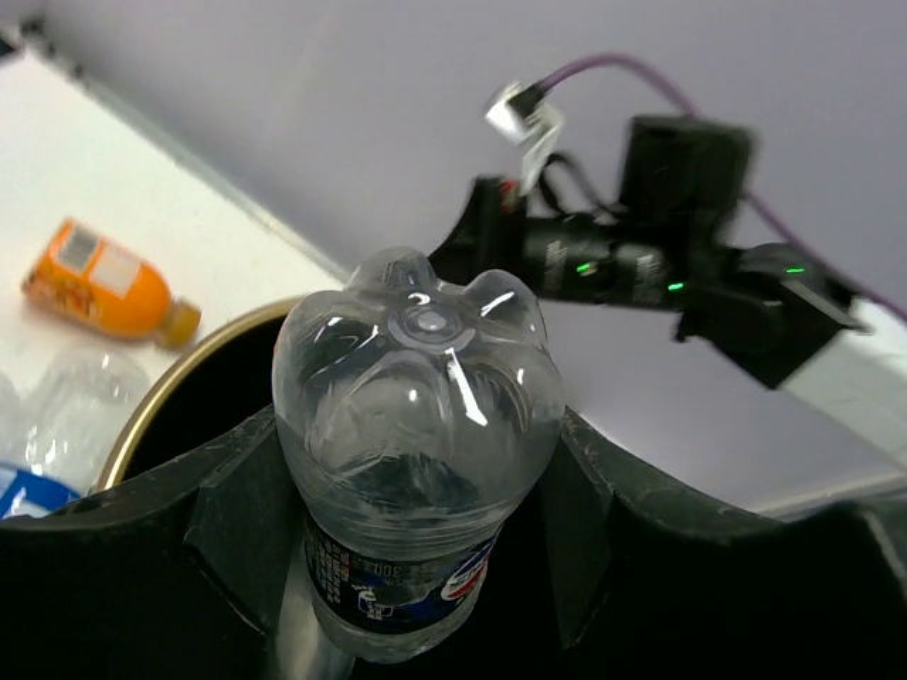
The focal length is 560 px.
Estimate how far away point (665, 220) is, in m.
0.321
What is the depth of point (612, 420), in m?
0.744
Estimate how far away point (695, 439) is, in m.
0.727
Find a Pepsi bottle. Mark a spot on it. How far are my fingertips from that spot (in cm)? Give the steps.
Where the fingertips would meet: pixel (422, 408), depth ≈ 14.9 cm
Pepsi bottle: pixel (411, 425), depth ≈ 10.2 cm
Forward = object depth - fingertip depth = 10.2 - 14.9 = -4.7 cm
Right of the fingertips ≈ 0.0 cm
Down from the fingertips ≈ -0.2 cm
Straight-line distance = √(forward² + right² + down²) = √((-4.7)² + 0.0² + (-0.2)²) = 4.7 cm
